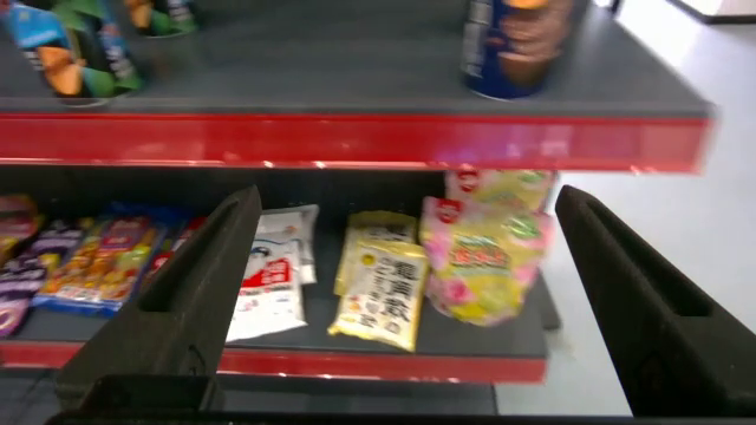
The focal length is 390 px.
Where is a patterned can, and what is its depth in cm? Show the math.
Pixel: (515, 28)
Edge pixels: (463, 49), (559, 49)
Span in pixels = 559 − 463 = 96 px
Actual span ≈ 6.6 cm
Depth = focal length × actual span ÷ span in pixels = 390 × 6.6 ÷ 96 = 26.8 cm
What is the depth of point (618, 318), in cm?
9.6
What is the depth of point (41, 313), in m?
0.657
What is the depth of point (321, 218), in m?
0.789
